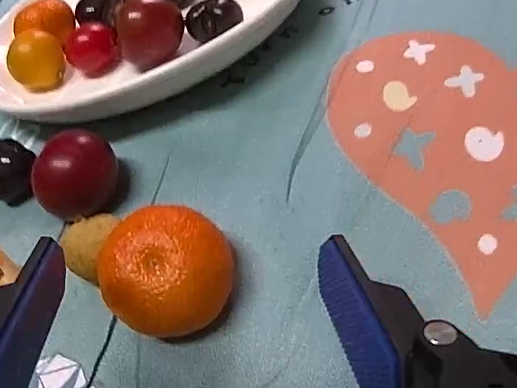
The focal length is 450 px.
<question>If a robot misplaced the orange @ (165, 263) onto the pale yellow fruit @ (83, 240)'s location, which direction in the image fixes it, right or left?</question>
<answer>right</answer>
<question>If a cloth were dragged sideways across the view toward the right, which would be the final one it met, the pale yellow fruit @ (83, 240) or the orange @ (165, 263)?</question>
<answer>the orange</answer>
